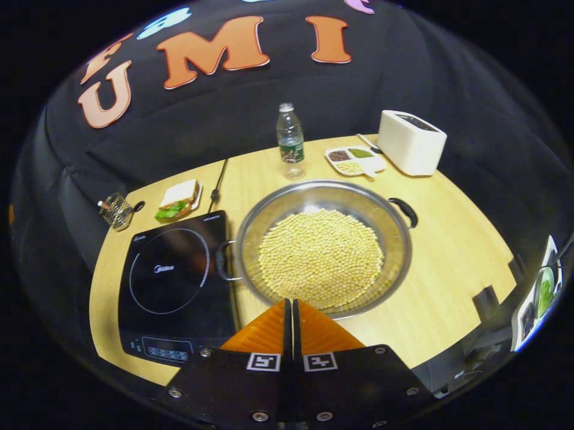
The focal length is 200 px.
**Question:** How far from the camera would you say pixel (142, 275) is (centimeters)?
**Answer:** I'd estimate 27 cm.

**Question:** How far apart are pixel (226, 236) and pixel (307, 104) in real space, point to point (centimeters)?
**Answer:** Roughly 59 cm.

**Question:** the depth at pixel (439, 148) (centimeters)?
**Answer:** 36 cm, roughly.

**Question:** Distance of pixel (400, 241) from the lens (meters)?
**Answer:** It's about 0.25 m away.

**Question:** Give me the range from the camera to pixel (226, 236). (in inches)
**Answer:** It's roughly 13 in from the lens.

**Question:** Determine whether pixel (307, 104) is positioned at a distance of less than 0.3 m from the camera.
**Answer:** Nope

